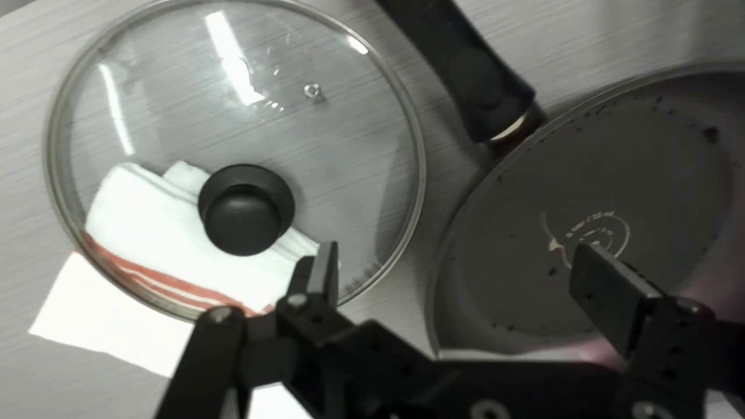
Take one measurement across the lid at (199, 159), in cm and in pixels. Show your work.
Physical size ≈ 25.1 cm
Edges: (45, 159), (424, 159)
Size in the image = 424 − 45 = 379 px
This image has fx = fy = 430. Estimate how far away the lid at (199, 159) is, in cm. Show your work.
Depth = focal length × physical size / size in the image = 430 × 25.1 / 379 = 28.5 cm
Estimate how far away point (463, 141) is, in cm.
29.6
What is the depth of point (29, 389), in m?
0.39
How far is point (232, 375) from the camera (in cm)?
9.0
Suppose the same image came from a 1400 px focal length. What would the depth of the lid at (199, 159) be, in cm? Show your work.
Depth = focal length × physical size / size in the image = 1400 × 25.1 / 379 = 92.7 cm
